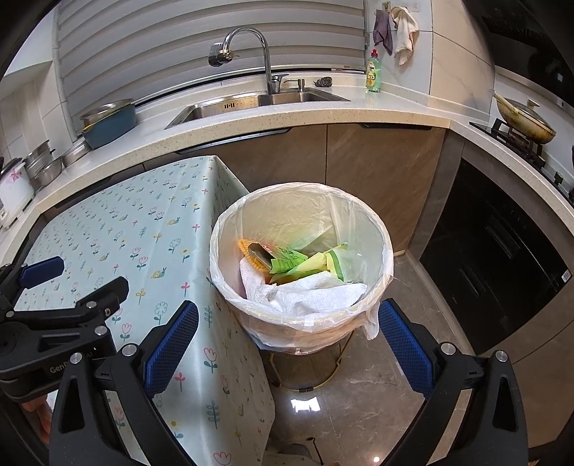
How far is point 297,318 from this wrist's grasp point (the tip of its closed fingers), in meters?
0.088

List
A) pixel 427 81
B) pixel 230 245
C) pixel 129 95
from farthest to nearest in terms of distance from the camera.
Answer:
pixel 129 95, pixel 427 81, pixel 230 245

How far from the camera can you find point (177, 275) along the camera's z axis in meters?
0.228

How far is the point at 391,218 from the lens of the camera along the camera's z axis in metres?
0.871

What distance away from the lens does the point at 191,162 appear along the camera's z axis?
45.4 cm

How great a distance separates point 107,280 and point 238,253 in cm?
21.5

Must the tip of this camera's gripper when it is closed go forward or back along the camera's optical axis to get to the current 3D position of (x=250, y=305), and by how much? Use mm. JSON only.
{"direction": "forward", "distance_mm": 92}

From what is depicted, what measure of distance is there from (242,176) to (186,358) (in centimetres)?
51.3

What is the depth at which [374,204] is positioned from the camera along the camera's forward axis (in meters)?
0.787

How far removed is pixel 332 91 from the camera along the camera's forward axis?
0.759 metres

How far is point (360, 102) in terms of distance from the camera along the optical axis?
57.8 centimetres

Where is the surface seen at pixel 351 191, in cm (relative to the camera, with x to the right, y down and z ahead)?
(21.2, -16.6, 71.9)

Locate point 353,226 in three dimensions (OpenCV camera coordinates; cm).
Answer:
(10.9, -2.5, 36.4)

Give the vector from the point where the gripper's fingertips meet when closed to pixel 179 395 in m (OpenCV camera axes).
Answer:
(-0.093, 0.093, 0.008)

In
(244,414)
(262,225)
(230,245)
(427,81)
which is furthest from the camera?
(427,81)

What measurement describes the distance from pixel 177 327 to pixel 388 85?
1189mm

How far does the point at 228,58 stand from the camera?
1.763 ft

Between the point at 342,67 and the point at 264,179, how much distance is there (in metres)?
0.876

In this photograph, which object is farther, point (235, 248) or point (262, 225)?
point (262, 225)

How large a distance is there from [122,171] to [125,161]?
3.7 cm

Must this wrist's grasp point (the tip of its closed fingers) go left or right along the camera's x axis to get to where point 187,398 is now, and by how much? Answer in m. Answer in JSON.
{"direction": "left", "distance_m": 0.085}

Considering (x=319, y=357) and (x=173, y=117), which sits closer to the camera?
(x=173, y=117)

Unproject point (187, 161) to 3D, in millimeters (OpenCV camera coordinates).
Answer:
(-240, -190, 467)

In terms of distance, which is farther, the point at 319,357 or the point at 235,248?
the point at 319,357

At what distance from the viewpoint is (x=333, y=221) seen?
0.393 m

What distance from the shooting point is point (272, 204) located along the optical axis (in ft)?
1.250

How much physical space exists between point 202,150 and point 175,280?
39.1cm
